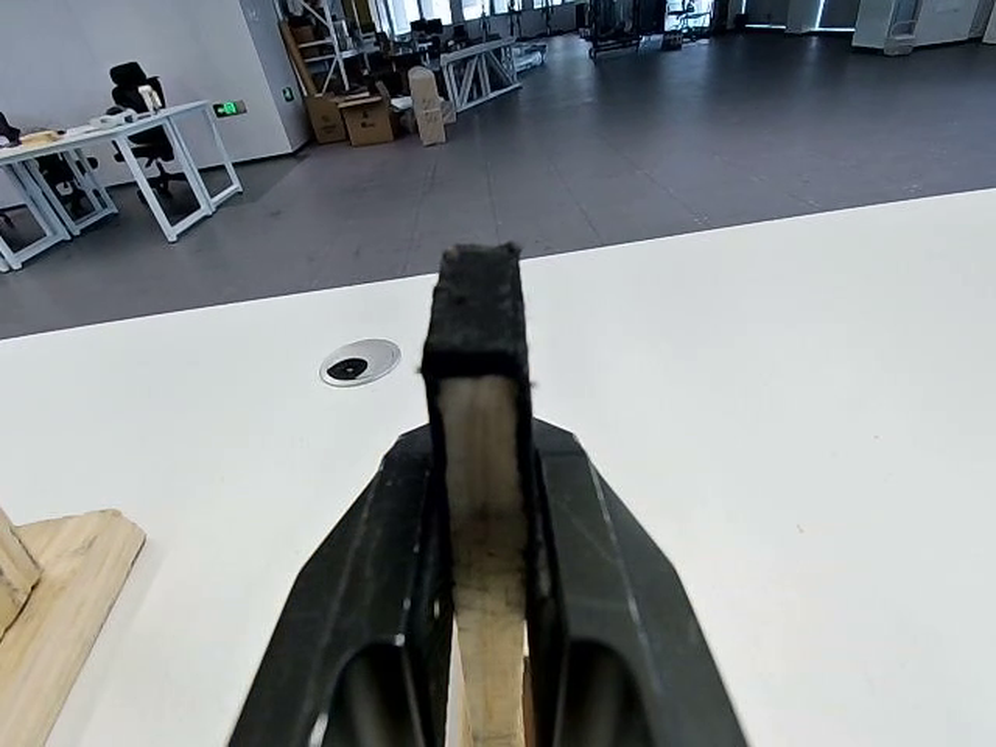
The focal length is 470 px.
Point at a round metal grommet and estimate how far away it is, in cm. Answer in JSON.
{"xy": [361, 361], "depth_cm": 34.2}
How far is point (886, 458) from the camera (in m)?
0.22
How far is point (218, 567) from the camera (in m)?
0.22
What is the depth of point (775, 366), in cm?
27.3
